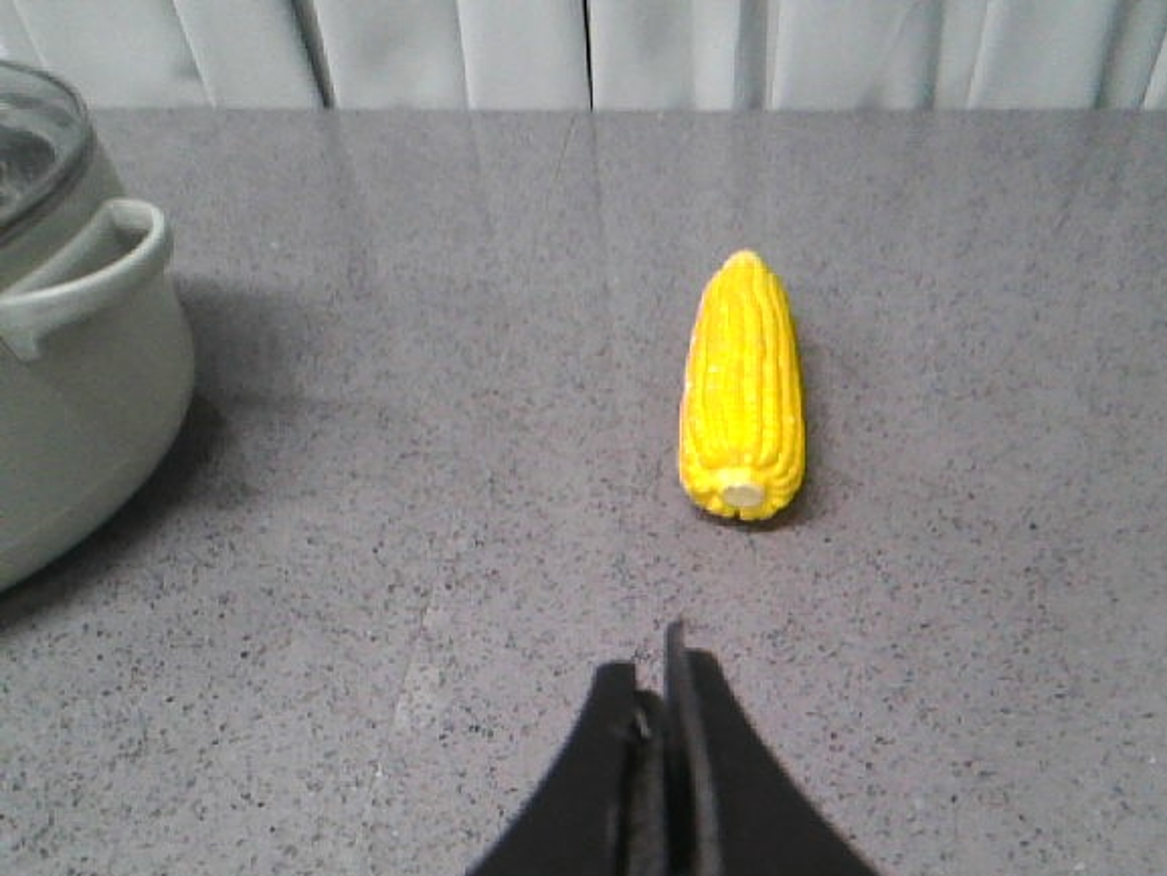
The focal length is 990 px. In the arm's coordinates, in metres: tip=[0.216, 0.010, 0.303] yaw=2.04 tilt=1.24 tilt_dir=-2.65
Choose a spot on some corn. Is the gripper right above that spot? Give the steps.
Corn: pixel (739, 413)
Going straight down, the gripper lands: below the image
Offset right in the image ≈ 0.025 m
Offset up in the image ≈ 0.248 m
Image right, in the arm's axes = (cos(yaw), sin(yaw)) = (cos(2.04), sin(2.04)) = (-0.452, 0.892)
Image up, in the arm's axes = (-sin(yaw), cos(yaw)) = (-0.892, -0.452)
Move = offset right × image right + offset up × image up = 0.025 × (-0.452, 0.892) + 0.248 × (-0.892, -0.452) = (-0.233, -0.090) m
Target = tip + move = (0.216, 0.010) + (-0.233, -0.090) = (-0.017, -0.080) m
Length of the move = √((-0.233)² + (-0.090)²) = 0.250 m
Lined up (within 0.02 m)? 0.250 ≥ 0.02, so no
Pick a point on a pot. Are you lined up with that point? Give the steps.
Pot: pixel (96, 342)
Going straight down, the gripper lands: below the image
Offset right in the image ≈ -0.209 m
Offset up in the image ≈ 0.240 m
Image right, in the arm's axes = (cos(yaw), sin(yaw)) = (cos(2.04), sin(2.04)) = (-0.452, 0.892)
Image up, in the arm's axes = (-sin(yaw), cos(yaw)) = (-0.892, -0.452)
Move = offset right × image right + offset up × image up = -0.209 × (-0.452, 0.892) + 0.240 × (-0.892, -0.452) = (-0.120, -0.295) m
Target = tip + move = (0.216, 0.010) + (-0.120, -0.295) = (0.096, -0.285) m
Length of the move = √((-0.120)² + (-0.295)²) = 0.318 m
Lined up (within 0.02 m)? 0.318 ≥ 0.02, so no
